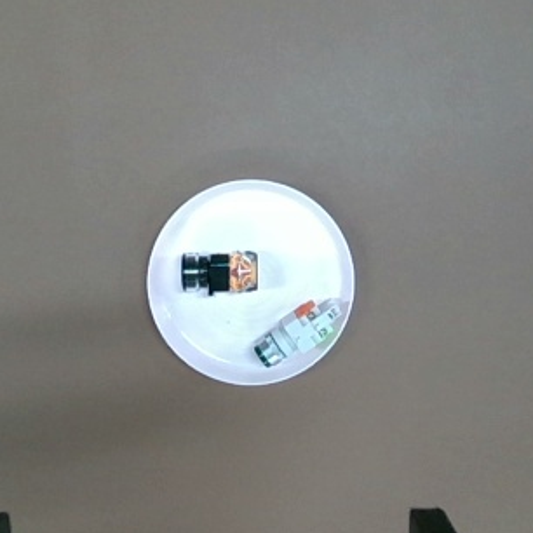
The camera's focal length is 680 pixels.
- Would the white plate at (x=248, y=215) go between two walls 8 cm apart?
- No
- what depth is the white plate at (x=248, y=215) at
- 60.9 cm
